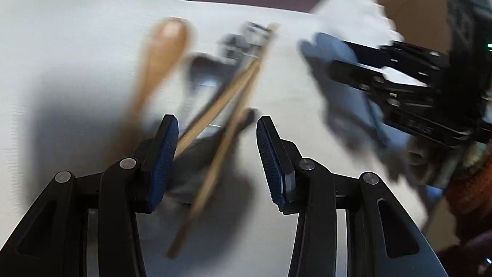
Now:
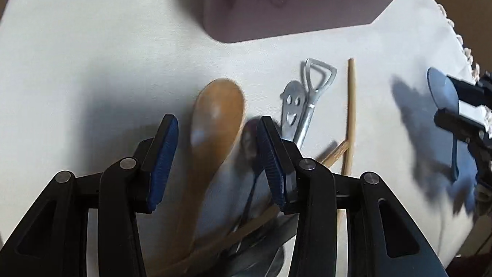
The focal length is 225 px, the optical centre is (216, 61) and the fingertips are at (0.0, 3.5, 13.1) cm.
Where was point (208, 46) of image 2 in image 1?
out of view
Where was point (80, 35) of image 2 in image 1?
out of view
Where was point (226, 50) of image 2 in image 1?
[184, 5]
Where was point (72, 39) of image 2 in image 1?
out of view
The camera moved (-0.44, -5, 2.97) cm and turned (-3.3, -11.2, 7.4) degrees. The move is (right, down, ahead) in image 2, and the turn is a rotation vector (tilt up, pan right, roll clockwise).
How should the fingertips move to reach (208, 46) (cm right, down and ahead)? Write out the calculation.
Same point in image 1: out of view, so can't triangulate
Estimated depth: about 15.8 cm
Right of the camera = (x - centre x) * depth / focal length = (208 - 216) * 15.8 / 225 = -0.6 cm
Down from the camera = (y - centre y) * depth / focal length = (46 - 61) * 15.8 / 225 = -1.1 cm
From the fingertips = (right, down, depth) - fingertips = (-0.6, -1.1, 15.8) - (0.0, 3.5, 13.1) = (-0.6, -4.6, 2.7) cm
Is that point where the fingertips would close? no
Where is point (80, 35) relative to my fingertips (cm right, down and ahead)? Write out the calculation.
Same point in image 1: out of view, so can't triangulate
Estimated depth: about 15.1 cm
Right of the camera: about -10.6 cm
Down from the camera: about -2.0 cm
From the fingertips = (right, down, depth) - fingertips = (-10.6, -2.0, 15.1) - (0.0, 3.5, 13.1) = (-10.6, -5.5, 2.0) cm
Is that point where the fingertips would close? no
